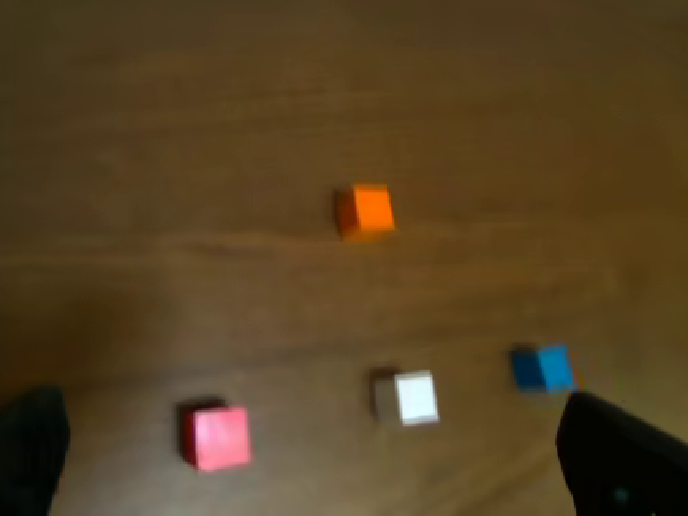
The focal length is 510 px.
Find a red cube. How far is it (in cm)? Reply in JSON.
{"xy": [217, 442], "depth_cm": 25.0}
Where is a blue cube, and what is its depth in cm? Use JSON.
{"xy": [544, 374], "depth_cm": 34.6}
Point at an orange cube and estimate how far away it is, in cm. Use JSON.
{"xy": [366, 217], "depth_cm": 32.4}
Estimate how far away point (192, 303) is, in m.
0.288
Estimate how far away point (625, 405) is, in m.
0.398
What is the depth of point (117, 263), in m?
0.280
